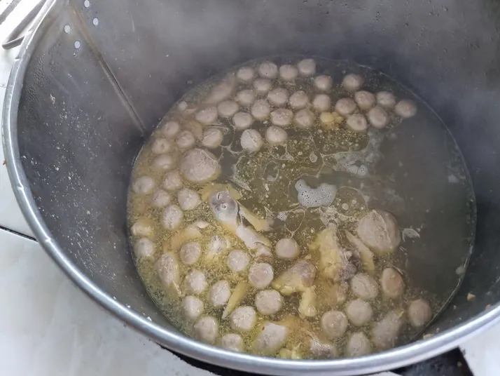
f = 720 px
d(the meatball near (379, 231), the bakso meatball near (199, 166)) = 10.3 inches
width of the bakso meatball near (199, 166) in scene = 2.2 inches
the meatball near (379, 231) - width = 2.3 inches
